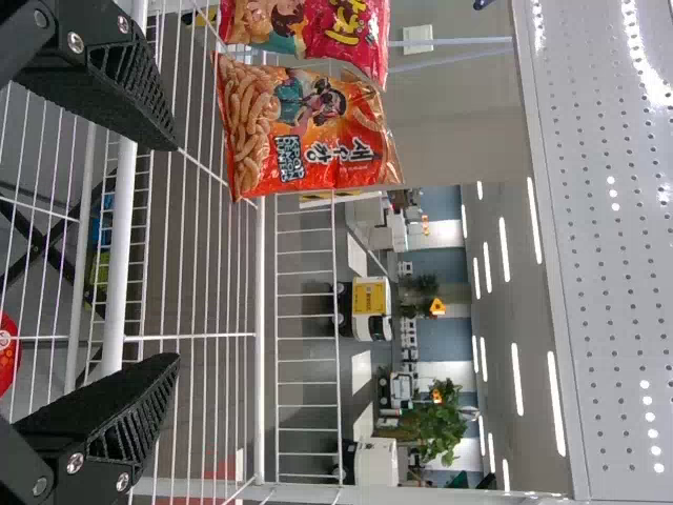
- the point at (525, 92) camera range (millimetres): 505
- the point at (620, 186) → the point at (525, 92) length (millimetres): 158
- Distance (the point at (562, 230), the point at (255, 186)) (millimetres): 350
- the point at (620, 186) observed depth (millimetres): 467
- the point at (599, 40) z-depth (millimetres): 500
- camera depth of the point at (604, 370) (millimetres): 435
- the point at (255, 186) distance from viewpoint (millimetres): 461
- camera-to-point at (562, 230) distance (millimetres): 469
